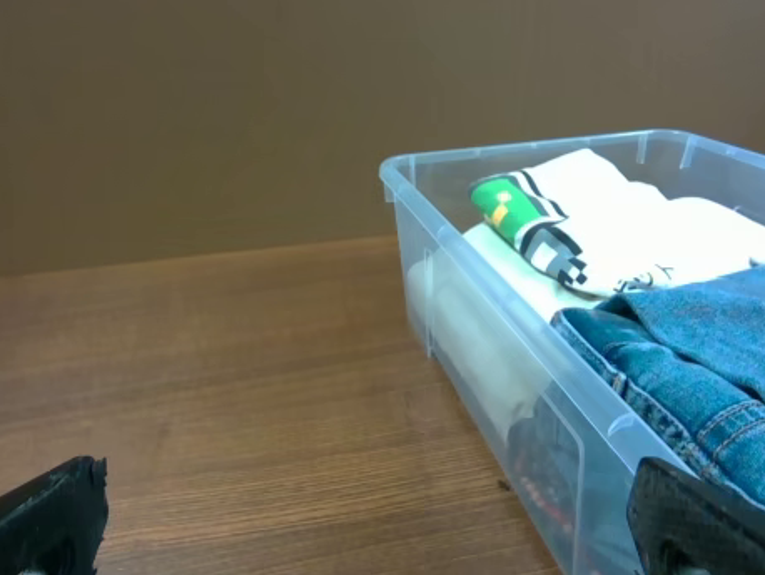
Does the denim @ <725, 425> lie on the left-hand or right-hand side of the gripper? Use a full sentence.
Answer: With respect to the fingers, the denim @ <725, 425> is located on the right.
What's the approach distance from the fingertips to the denim @ <725, 425>? Use a full sentence.
Answer: The remaining forward travel before the fingers are even with the denim @ <725, 425> is 7.0 centimetres.
